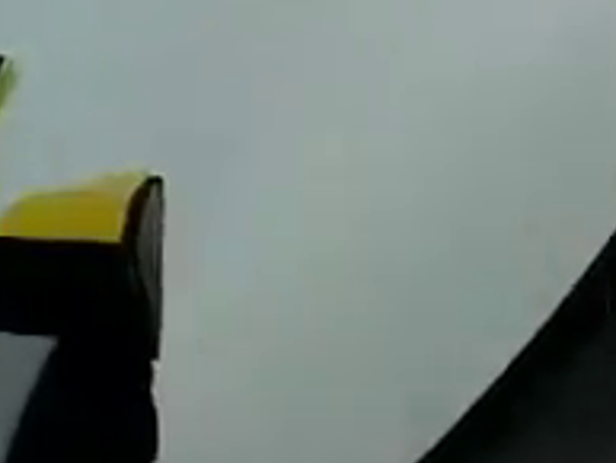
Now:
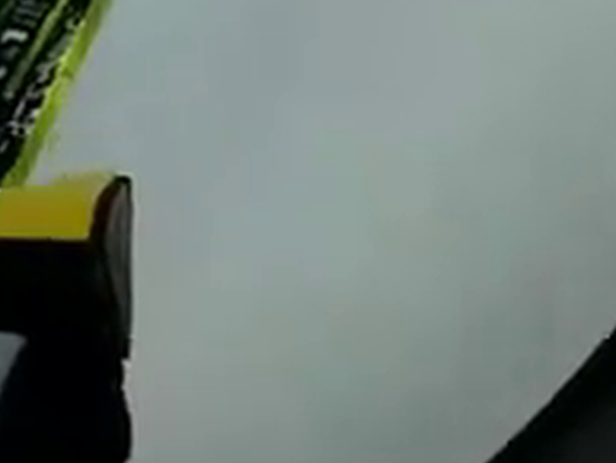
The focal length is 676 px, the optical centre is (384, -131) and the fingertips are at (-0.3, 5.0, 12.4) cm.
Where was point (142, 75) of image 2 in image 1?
[43, 157]
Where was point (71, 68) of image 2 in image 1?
out of view
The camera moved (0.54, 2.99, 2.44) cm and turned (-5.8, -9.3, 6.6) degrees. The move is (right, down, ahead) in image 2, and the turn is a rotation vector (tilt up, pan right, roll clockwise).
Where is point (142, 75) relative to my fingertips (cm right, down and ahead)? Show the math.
Same point in image 1: (43, 157)
Lens distortion: too large to triangulate
Estimated depth ≈ 24.4 cm
Right of the camera ≈ -9.5 cm
Down from the camera ≈ 8.0 cm
Offset = (right, down, depth) - fingertips = (-9.5, 8.0, 24.4) - (-0.3, 5.0, 12.4) = (-9.2, 3.0, 12.0) cm
Is that point where the fingertips would close? no
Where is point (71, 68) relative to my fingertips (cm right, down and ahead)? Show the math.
Same point in image 1: out of view, so can't triangulate
Estimated depth ≈ 25.2 cm
Right of the camera ≈ -13.1 cm
Down from the camera ≈ 8.3 cm
Offset = (right, down, depth) - fingertips = (-13.1, 8.3, 25.2) - (-0.3, 5.0, 12.4) = (-12.8, 3.3, 12.8) cm
Is that point where the fingertips would close? no
